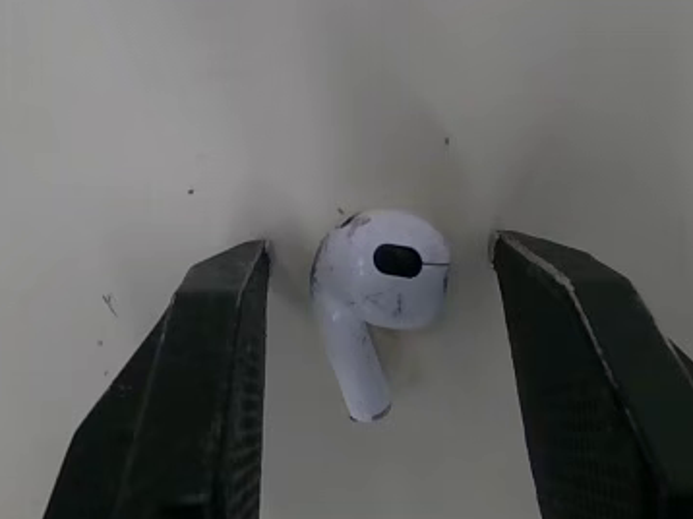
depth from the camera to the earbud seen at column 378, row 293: 100 millimetres
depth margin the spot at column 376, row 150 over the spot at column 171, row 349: 27 millimetres
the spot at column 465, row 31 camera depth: 95 millimetres
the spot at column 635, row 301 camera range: 75 millimetres
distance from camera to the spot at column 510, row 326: 92 millimetres
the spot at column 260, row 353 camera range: 83 millimetres
